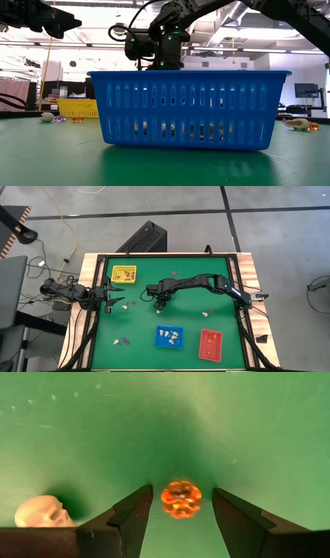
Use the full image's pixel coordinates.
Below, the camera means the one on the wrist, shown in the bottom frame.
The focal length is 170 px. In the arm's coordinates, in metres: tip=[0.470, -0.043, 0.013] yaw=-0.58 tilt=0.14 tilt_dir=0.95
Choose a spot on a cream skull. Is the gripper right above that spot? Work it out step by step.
Cream skull: at (39, 511)
Going straight down, the gripper lands at: (183, 494)
Gap right in the image ≈ -0.081 m
Gap up in the image ≈ -0.004 m
Image right, in the arm's axes = (cos(yaw), sin(yaw)) = (cos(-0.58), sin(-0.58)) = (0.836, -0.548)
Image up, in the arm's axes = (-sin(yaw), cos(yaw)) = (0.548, 0.836)
Move = gap right · image right + gap up · image up = -0.081 · (0.836, -0.548) + (-0.004) · (0.548, 0.836) = (-0.070, 0.041) m
New position = tip + move = (0.470, -0.043) + (-0.070, 0.041) = (0.400, -0.002) m
Length of the move = √((-0.070)² + 0.041²) = 0.081 m
Lined up (within 0.02 m)? 0.081 ≥ 0.02, so no
